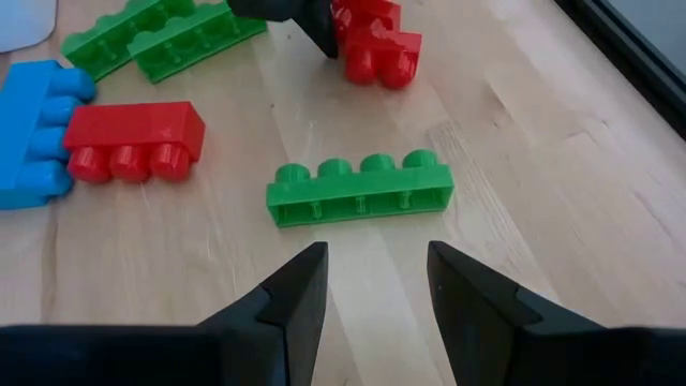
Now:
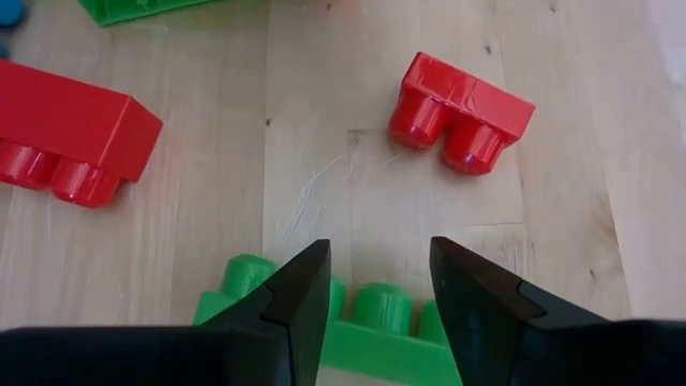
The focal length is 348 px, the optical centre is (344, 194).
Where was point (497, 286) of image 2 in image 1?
on the gripper
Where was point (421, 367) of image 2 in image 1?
[409, 179]
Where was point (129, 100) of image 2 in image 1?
[188, 104]
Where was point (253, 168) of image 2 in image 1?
[271, 132]
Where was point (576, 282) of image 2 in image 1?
[489, 132]
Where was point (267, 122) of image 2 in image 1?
[272, 106]
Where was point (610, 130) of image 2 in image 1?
[477, 53]
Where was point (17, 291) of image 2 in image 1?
[136, 246]
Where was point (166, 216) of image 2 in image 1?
[224, 173]
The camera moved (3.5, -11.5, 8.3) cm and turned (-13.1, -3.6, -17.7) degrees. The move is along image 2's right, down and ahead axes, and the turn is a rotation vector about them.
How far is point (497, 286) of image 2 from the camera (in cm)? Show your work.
In image 1: it moves with the camera, so can't triangulate
Depth by eye ≈ 7.3 cm
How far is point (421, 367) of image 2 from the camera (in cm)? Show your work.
In image 1: (409, 179)
Lens distortion: small
With the camera's turn undone = (409, 179) rotated by (13.1, 3.6, 17.7) degrees = (448, 123)
Shift in y = 123 − 367 = -244 px
Pixels from centre = 123 − 194 = -71 px
Depth = (focal length × move down − pixels from centre × move ahead) / shift = (348 × (-11.5) − (-71) × 8.3) / (-244) = (-4002 − (-589.3)) / (-244) = -3412.7 / (-244) = 14.0 cm
